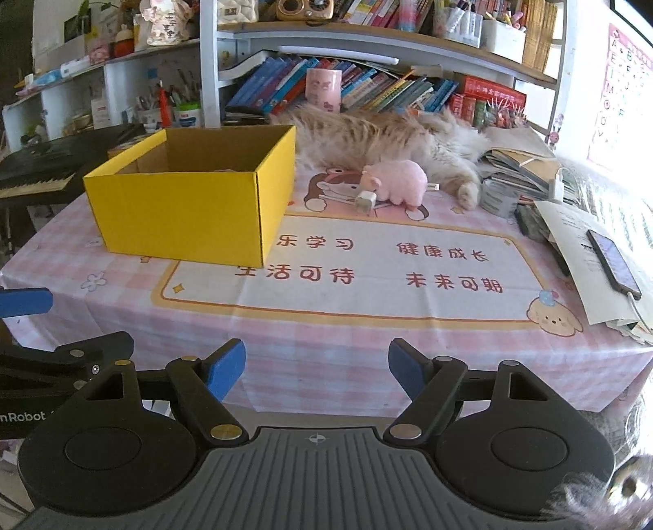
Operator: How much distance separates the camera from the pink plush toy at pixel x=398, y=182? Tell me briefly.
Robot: Around 44.7 cm.
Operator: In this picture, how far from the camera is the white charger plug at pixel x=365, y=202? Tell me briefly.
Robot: 44.6 cm, roughly.
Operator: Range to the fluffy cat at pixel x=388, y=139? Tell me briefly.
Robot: Maybe 53.9 cm.
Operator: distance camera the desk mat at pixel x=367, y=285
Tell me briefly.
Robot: Around 33.3 cm.
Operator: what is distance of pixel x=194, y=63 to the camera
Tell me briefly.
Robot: It's roughly 80.9 cm from the lens.
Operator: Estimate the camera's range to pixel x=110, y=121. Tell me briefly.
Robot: Depth: 76.5 cm.
